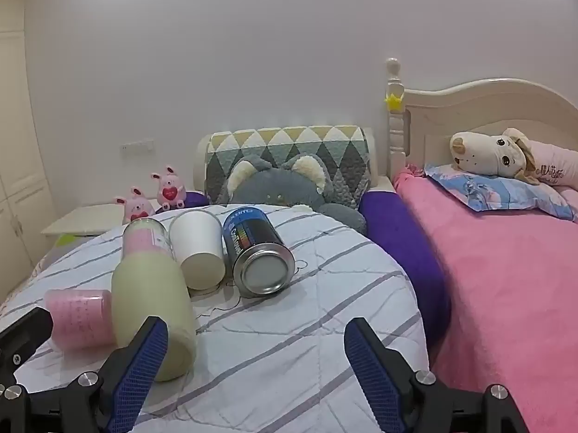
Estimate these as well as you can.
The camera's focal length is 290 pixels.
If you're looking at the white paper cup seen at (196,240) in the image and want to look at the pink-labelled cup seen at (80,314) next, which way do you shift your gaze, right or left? left
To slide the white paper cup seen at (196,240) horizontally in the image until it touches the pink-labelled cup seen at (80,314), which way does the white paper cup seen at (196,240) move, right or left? left
